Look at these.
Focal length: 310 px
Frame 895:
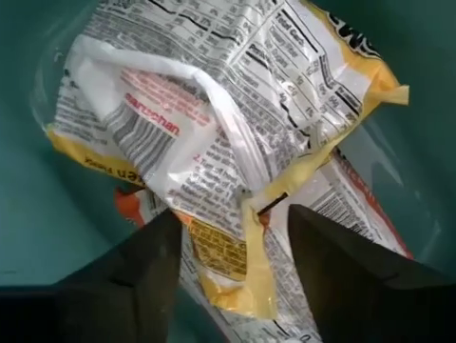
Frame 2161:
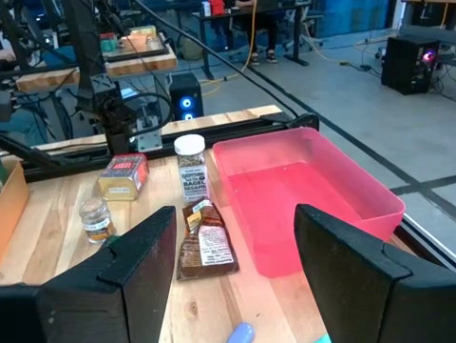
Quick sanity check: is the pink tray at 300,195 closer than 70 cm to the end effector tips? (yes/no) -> Yes.
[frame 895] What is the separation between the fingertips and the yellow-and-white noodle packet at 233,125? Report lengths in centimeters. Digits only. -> 3.9
